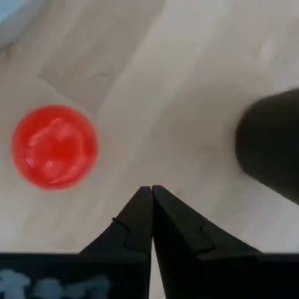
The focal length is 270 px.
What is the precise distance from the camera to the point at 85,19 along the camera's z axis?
17.9cm

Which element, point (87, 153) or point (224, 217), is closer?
point (87, 153)

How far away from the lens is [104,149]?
0.197 meters

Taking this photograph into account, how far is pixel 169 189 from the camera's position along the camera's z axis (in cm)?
22.4

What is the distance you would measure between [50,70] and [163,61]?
83 mm

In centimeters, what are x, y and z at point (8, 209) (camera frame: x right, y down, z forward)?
(-9.8, 4.2, 17.7)

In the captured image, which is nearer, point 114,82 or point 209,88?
point 114,82

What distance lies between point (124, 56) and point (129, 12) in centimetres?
3.0

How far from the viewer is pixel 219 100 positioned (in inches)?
9.04

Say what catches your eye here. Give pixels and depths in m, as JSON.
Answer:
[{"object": "round red produce", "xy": [55, 145], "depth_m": 0.151}]

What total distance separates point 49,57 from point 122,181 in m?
0.103

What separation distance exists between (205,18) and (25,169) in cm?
17.4

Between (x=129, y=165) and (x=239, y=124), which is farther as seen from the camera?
(x=239, y=124)

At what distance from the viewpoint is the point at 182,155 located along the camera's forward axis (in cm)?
22.4

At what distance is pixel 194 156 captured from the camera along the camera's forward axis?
0.228 metres

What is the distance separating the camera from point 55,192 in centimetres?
18.8

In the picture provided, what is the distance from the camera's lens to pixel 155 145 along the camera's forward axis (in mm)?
213

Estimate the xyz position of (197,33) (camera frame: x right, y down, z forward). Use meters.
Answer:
(0.036, -0.090, 0.213)
